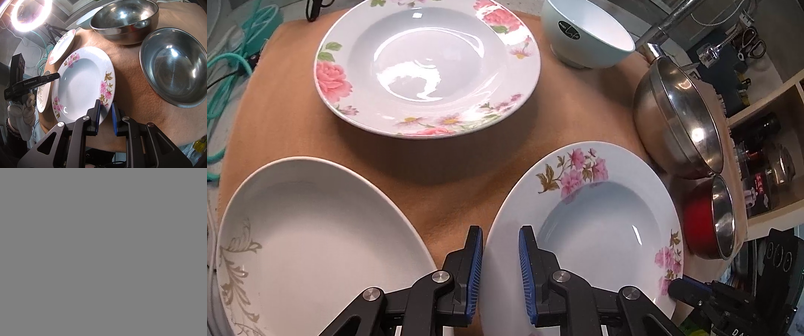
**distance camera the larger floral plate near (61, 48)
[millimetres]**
322

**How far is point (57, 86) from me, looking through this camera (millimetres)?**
211

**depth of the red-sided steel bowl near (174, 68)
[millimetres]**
87

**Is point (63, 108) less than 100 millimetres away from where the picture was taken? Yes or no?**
no

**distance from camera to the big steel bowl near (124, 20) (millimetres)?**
140

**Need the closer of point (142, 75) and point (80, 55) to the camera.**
point (142, 75)

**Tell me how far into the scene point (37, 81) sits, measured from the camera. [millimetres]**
138

